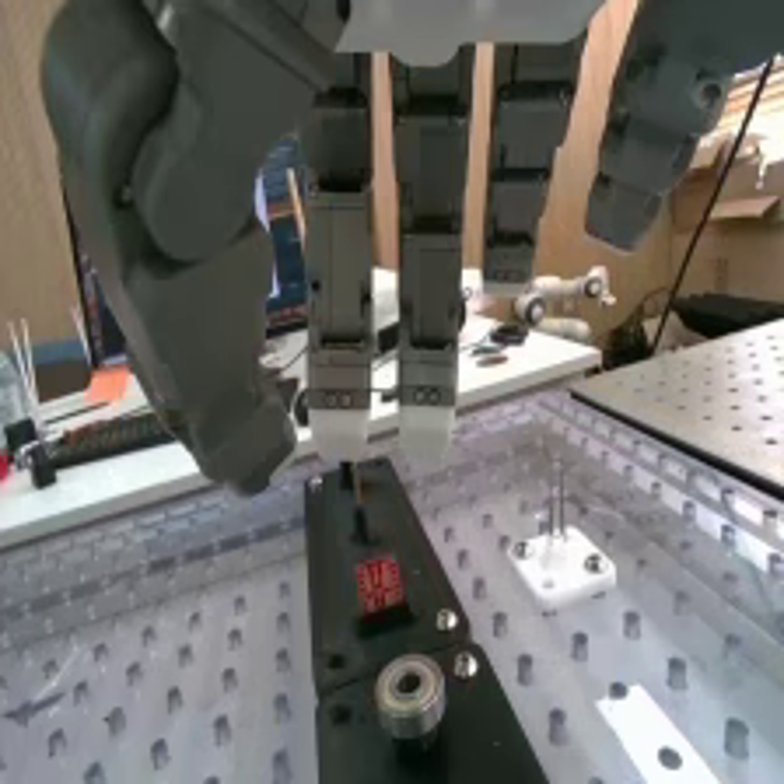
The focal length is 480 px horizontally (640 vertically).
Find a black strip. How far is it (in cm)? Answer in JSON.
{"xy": [481, 743], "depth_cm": 15.7}
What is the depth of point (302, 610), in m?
0.249
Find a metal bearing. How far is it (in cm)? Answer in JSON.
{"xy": [411, 694], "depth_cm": 15.8}
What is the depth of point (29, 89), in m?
2.337
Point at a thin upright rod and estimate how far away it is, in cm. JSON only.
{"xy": [358, 509], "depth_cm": 29.1}
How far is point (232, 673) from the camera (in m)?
0.219
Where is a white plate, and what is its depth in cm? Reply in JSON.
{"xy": [561, 568], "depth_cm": 22.5}
